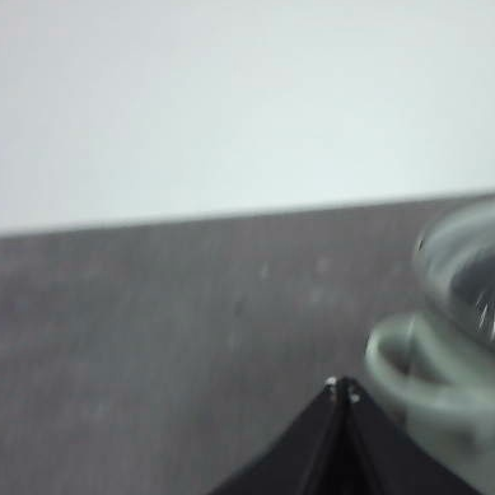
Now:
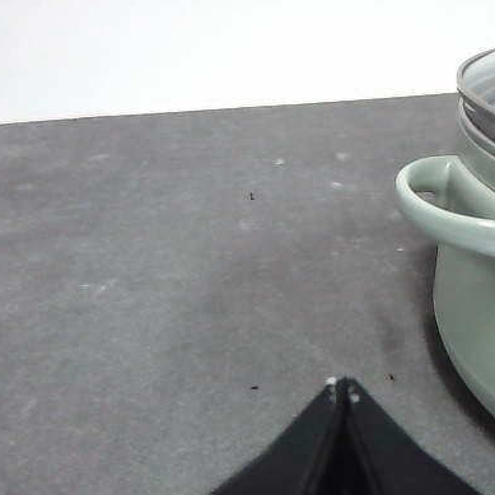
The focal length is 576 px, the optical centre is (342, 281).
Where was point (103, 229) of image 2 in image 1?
[100, 347]
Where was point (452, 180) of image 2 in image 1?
[414, 343]
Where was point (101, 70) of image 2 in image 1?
[97, 183]
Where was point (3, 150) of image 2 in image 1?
[2, 261]
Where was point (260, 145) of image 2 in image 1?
[246, 255]
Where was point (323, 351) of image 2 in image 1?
hidden
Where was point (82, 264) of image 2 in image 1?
[80, 384]
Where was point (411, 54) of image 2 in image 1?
[384, 164]
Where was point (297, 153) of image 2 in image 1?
[280, 263]
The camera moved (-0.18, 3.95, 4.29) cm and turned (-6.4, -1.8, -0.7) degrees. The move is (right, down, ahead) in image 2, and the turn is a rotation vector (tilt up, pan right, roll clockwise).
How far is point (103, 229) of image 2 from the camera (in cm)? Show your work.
In image 1: (100, 347)
Lens distortion: small
With the camera's turn undone = (100, 347) rotated by (6.4, 1.8, 0.7) degrees = (122, 279)
Parallax in y = 279 - 229 = 50 px
Pixels from centre = 279 - 281 = -2 px
Depth = (focal length * move down - pixels from centre * move ahead) / parallax = (576 * 3.95 - (-2) * 4.29) / 50 = (2275.2 - (-8.58)) / 50 = 2283.78 / 50 = 45.7 cm
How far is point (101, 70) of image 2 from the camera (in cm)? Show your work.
In image 1: (97, 183)
Lens distortion: small
With the camera's turn undone = (97, 183) rotated by (6.4, 1.8, 0.7) degrees = (114, 114)
Parallax in y = 114 - 70 = 44 px
Pixels from centre = 114 - 281 = -167 px
Depth = (focal length * move down - pixels from centre * move ahead) / parallax = (576 * 3.95 - (-167) * 4.29) / 44 = (2275.2 - (-716.43)) / 44 = 2991.63 / 44 = 68.0 cm
